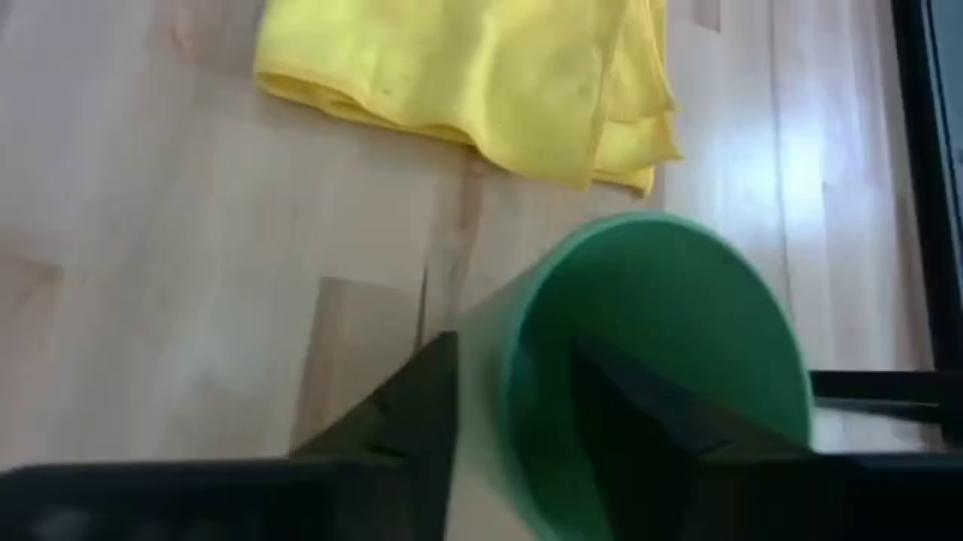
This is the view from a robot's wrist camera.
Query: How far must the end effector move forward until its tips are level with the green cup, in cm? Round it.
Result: about 4 cm
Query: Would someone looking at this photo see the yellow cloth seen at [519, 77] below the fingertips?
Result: no
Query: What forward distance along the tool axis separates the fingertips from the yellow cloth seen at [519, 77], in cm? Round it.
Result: about 17 cm
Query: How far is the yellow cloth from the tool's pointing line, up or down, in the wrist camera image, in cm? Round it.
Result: 6 cm up
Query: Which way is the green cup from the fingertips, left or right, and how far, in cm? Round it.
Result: 4 cm to the right
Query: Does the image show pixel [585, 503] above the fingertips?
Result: no
